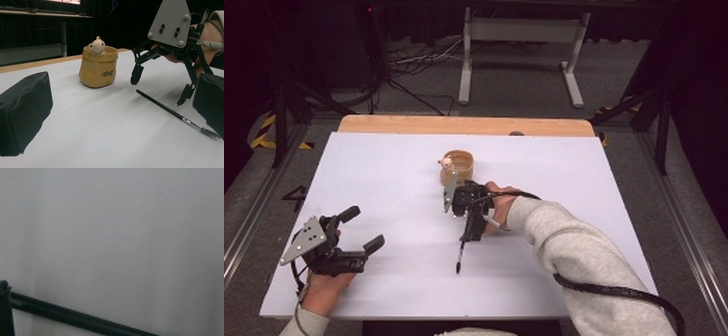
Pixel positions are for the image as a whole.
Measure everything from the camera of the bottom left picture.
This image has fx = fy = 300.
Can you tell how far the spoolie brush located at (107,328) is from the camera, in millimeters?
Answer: 113 millimeters
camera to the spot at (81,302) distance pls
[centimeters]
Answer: 11.6 centimeters
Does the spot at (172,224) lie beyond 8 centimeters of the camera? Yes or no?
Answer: yes
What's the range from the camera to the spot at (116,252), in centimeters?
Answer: 11.7 centimeters
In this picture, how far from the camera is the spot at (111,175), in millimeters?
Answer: 119 millimeters
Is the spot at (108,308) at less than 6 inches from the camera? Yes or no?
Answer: yes
